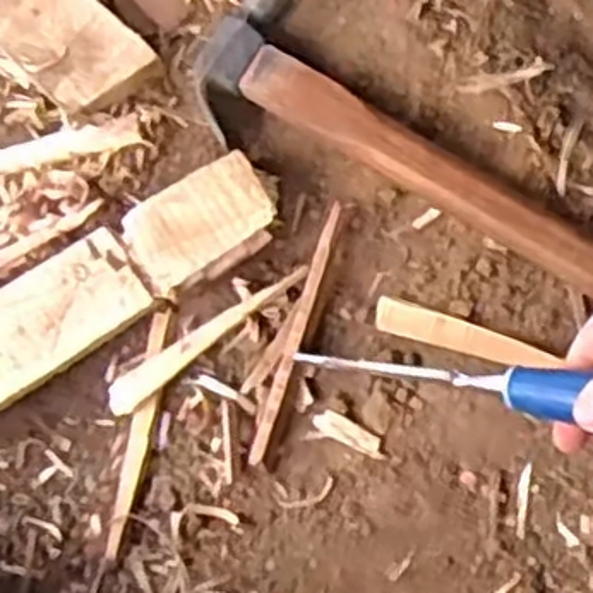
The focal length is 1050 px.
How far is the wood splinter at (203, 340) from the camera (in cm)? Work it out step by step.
Edges: (112, 414), (304, 265)
Real span: about 12.1 cm
Span in pixels = sqrt((304 - 112)^2 + (414 - 265)^2) = 243 px
Distance = focal length * real span / span in pixels = 1050 * 12.1 / 243 = 52.3 cm
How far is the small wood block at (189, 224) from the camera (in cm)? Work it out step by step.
Edges: (134, 265), (269, 184)
Real span: about 8.1 cm
Span in pixels = sqrt((269 - 134)^2 + (265 - 184)^2) = 157 px
Distance = focal length * real span / span in pixels = 1050 * 8.1 / 157 = 54.2 cm
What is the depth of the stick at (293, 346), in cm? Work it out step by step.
Edges: (338, 201), (250, 467)
Real span: about 14.0 cm
Span in pixels = sqrt((338 - 250)^2 + (467 - 201)^2) = 280 px
Distance = focal length * real span / span in pixels = 1050 * 14.0 / 280 = 52.5 cm
